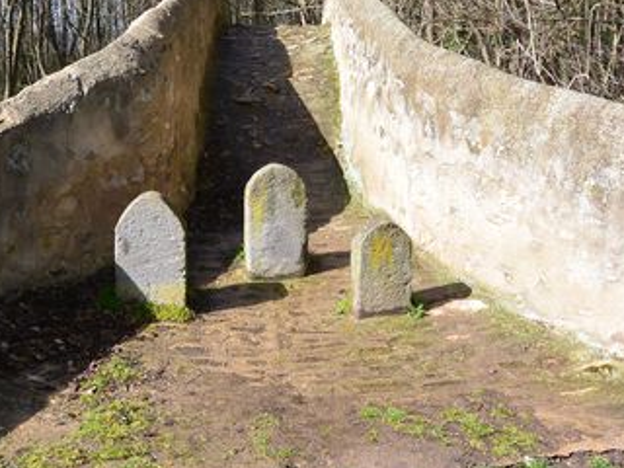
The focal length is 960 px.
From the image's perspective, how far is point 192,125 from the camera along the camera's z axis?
943 cm

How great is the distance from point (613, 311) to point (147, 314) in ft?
9.90

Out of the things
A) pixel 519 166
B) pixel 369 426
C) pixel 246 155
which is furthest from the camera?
pixel 246 155

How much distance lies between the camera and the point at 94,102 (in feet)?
23.1

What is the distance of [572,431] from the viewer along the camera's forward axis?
16.4ft

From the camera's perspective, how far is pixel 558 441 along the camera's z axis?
4908mm

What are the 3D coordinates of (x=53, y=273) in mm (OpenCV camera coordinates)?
(-1846, 286, 6776)

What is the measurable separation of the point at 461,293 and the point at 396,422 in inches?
76.3

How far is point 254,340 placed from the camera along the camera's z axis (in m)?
6.33

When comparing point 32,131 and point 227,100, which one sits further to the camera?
point 227,100

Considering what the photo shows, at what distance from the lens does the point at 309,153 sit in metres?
10.4

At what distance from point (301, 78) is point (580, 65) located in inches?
132

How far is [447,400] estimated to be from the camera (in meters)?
5.35

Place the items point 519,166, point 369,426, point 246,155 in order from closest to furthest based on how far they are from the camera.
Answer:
point 369,426 < point 519,166 < point 246,155

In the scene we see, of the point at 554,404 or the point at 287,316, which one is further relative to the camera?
the point at 287,316

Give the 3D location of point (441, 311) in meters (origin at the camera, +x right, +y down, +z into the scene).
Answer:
(0.88, 0.52, 6.62)

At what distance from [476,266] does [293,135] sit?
4.39 m

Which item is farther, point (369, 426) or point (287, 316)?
point (287, 316)

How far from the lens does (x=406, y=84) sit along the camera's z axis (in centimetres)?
786

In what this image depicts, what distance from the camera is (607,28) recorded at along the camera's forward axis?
12.7 m

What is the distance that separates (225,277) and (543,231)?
2.59 meters

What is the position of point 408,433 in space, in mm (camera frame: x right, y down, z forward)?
(486, 1011, 4944)

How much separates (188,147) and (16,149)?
2.90 metres
